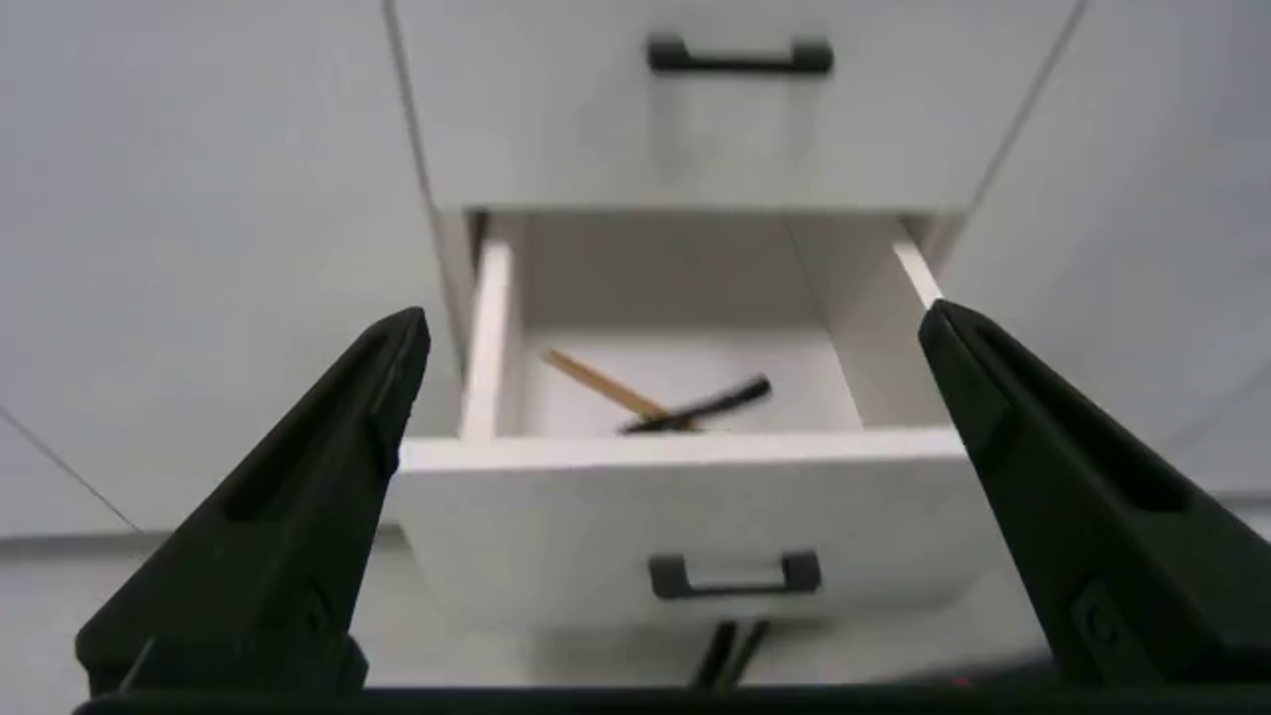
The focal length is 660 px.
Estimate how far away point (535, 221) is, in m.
0.642
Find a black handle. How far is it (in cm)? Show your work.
Pixel: (809, 60)
Endpoints: (646, 54), (832, 58)
Apparent size = √((832 − 646)² + (58 − 54)²) = 186 px
Real size ≈ 10.1 cm
Distance from the camera = focal length × real size / apparent size = 660 × 10.1 / 186 = 35.8 cm
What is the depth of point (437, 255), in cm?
43.8
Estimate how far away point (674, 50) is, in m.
0.341
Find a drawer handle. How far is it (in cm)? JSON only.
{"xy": [801, 567], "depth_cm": 39.1}
